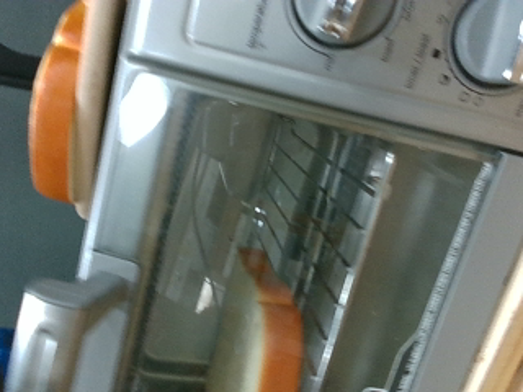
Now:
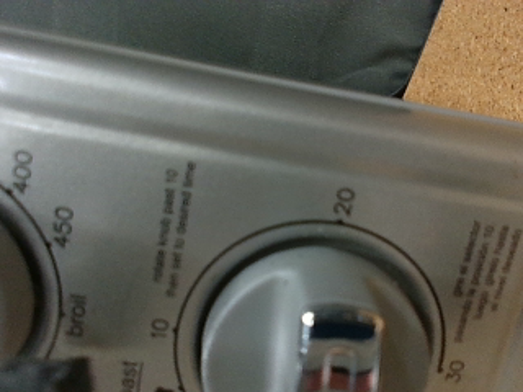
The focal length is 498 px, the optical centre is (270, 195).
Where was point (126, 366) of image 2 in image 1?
[423, 36]
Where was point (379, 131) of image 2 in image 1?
out of view
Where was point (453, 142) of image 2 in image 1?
out of view
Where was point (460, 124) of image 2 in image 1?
out of view
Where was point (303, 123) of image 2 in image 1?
out of view
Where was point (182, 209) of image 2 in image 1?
out of view
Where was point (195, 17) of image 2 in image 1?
out of view
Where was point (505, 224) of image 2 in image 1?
out of view
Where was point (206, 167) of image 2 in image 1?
out of view
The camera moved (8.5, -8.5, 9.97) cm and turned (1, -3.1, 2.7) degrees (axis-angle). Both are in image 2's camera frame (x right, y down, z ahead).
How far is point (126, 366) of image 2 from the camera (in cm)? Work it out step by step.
Match in image 1: (423, 36)
Lens distortion: small
Corrected for the turn = (423, 36) rotated by (-1, 3.1, -2.7) degrees = (444, 35)
Shift in y = 35 - 366 = -331 px
Pixels from centre = 35 - 195 = -160 px
Depth = (focal length · move down - pixels from centre · move ahead) / shift = (498 · (-8.5) - (-160) · 9.97) / (-331) = (-4233 - (-1595.2)) / (-331) = -2637.8 / (-331) = 8.0 cm
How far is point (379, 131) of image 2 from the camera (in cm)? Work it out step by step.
Match in image 1: out of view, so can't triangulate
Depth ≈ 7.4 cm
